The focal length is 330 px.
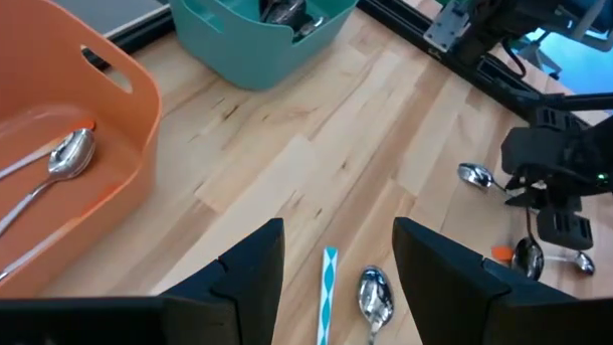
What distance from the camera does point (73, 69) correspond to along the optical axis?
304 millimetres

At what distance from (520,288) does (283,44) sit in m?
0.355

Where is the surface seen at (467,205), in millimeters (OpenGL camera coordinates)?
(220, -45, -440)

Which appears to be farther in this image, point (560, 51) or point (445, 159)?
point (560, 51)

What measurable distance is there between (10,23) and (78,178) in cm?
13.8

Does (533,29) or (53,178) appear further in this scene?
(533,29)

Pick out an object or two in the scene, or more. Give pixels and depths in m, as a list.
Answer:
- orange bin [104,165]: 0.330 m

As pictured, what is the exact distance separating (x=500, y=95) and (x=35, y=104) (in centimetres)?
66.7

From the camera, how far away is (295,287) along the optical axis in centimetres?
32.6

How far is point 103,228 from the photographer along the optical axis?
0.274 m

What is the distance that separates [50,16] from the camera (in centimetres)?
27.0

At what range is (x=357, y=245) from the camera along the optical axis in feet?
1.202

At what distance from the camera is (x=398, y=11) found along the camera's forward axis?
2.006 feet

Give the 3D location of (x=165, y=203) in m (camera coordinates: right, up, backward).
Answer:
(-0.144, -0.032, -0.331)

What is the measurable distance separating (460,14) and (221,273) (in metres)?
0.743

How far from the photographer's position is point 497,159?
19.81 inches

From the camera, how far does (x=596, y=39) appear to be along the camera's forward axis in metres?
1.801

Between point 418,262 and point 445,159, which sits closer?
point 418,262
